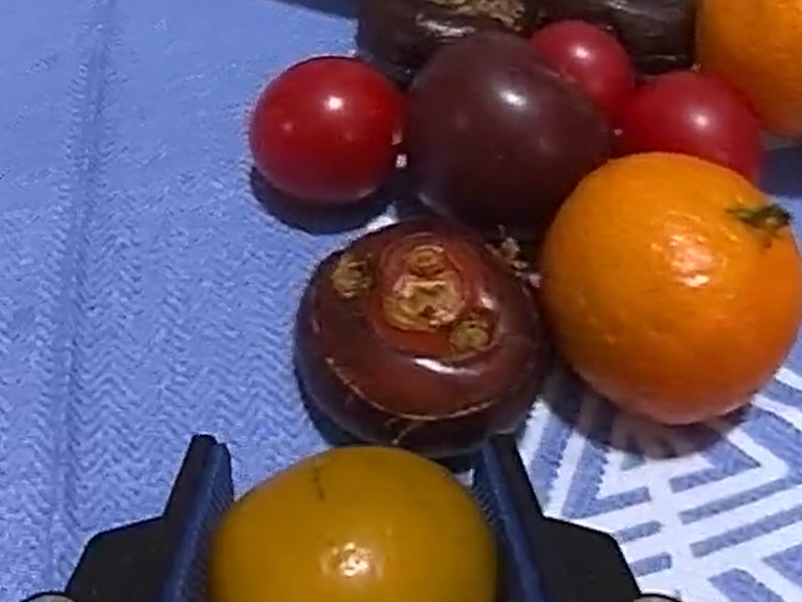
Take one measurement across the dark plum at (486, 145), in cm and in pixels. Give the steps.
Physical size ≈ 3.3 cm
Endpoints: (435, 206), (553, 68)
Size in pixels = √((553 − 435)² + (206 − 68)²) = 182 px
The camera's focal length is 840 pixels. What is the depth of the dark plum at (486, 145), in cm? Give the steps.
Distance = focal length × physical size ÷ size in pixels = 840 × 3.3 ÷ 182 = 15.2 cm
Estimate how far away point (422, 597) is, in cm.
8.8
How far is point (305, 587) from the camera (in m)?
0.089
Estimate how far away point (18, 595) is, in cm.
11.7
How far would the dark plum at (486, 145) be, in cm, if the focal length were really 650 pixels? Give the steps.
Distance = focal length × physical size ÷ size in pixels = 650 × 3.3 ÷ 182 = 11.8 cm
